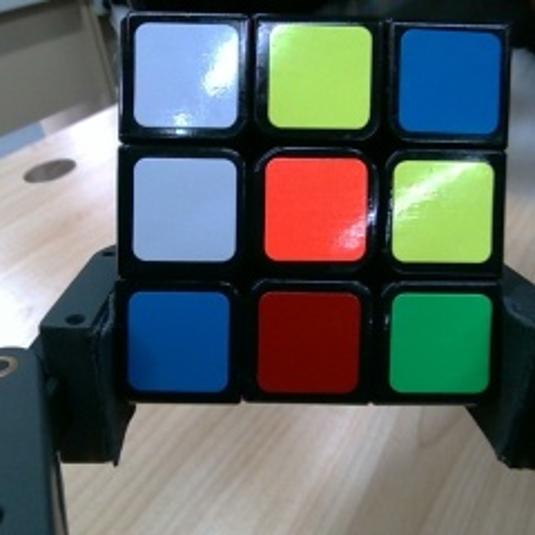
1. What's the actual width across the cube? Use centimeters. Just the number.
1.6
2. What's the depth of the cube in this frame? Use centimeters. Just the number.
7.3
